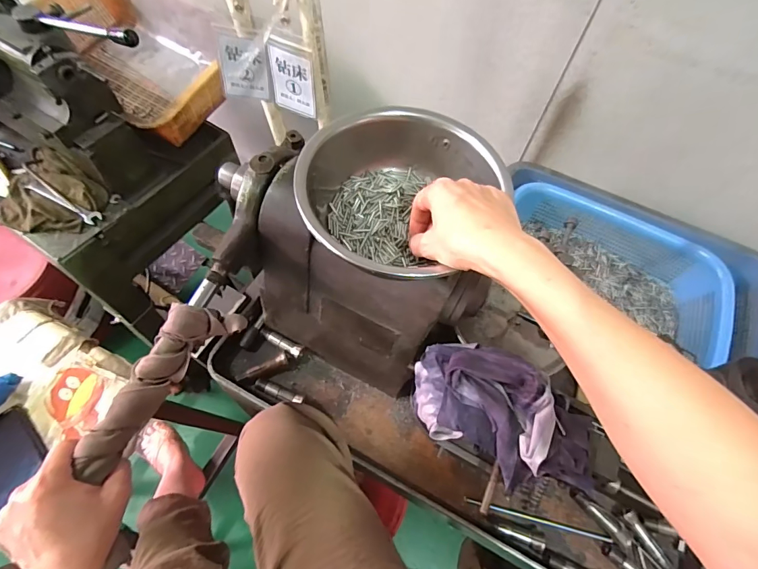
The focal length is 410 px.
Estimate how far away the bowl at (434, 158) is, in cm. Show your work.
Edge pixels: (294, 192), (512, 192)
True size ≈ 19.5 cm
Size in the image = 512 - 294 = 218 px
Distance from the camera = focal length * true size / size in the image = 410 * 19.5 / 218 = 36.7 cm
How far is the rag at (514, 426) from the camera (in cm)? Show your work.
Edge pixels: (415, 362), (593, 483)
True size ≈ 19.8 cm
Size in the image = sqrt((593 - 415)^2 + (483 - 362)^2) = 215 px
Distance from the camera = focal length * true size / size in the image = 410 * 19.8 / 215 = 37.8 cm
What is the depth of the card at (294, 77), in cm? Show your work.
Edge pixels: (270, 36), (315, 119)
True size ≈ 12.1 cm
Size in the image = sqrt((315 - 270)^2 + (119 - 36)^2) = 94 px
Distance from the camera = focal length * true size / size in the image = 410 * 12.1 / 94 = 52.8 cm
